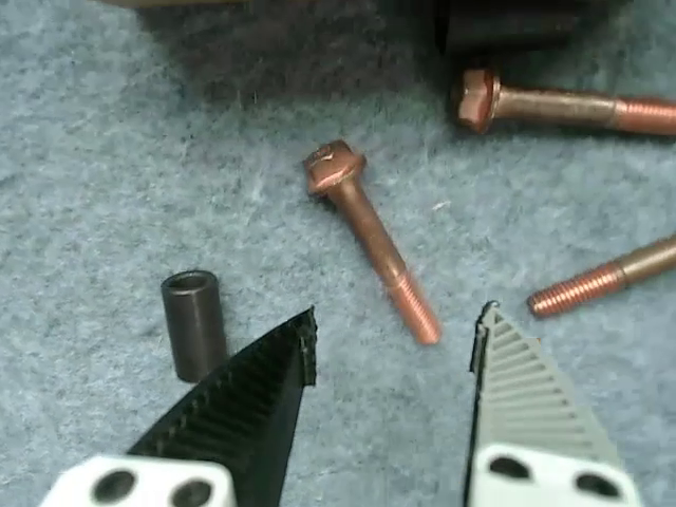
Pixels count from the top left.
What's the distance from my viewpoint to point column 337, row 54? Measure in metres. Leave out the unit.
0.141

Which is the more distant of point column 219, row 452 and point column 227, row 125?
point column 227, row 125

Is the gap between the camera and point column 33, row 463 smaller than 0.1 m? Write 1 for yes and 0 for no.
0

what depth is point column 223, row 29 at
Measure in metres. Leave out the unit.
0.139

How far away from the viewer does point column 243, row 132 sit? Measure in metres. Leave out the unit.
0.148

